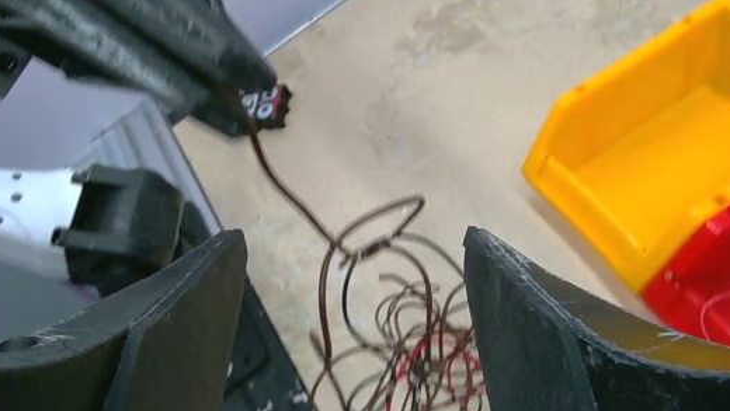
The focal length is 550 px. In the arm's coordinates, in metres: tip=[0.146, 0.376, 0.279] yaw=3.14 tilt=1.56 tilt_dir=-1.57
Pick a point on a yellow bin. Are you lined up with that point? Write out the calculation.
Yellow bin: pixel (664, 138)
Spot straight below the gripper: (351, 241)
Offset right in the image ≈ 0.156 m
Offset up in the image ≈ 0.202 m
Image right, in the arm's axes = (cos(yaw), sin(yaw)) = (cos(3.14), sin(3.14)) = (-1.000, 0.002)
Image up, in the arm's axes = (-sin(yaw), cos(yaw)) = (-0.002, -1.000)
Move = offset right * image right + offset up * image up = 0.156 * (-1.000, 0.002) + 0.202 * (-0.002, -1.000) = (-0.156, -0.202) m
Target = tip + move = (0.146, 0.376) + (-0.156, -0.202) = (-0.010, 0.174) m
Length of the move = sqrt((-0.156)^2 + (-0.202)^2) = 0.255 m
Lined up (within 0.02 m)? 0.255 >= 0.02, so no
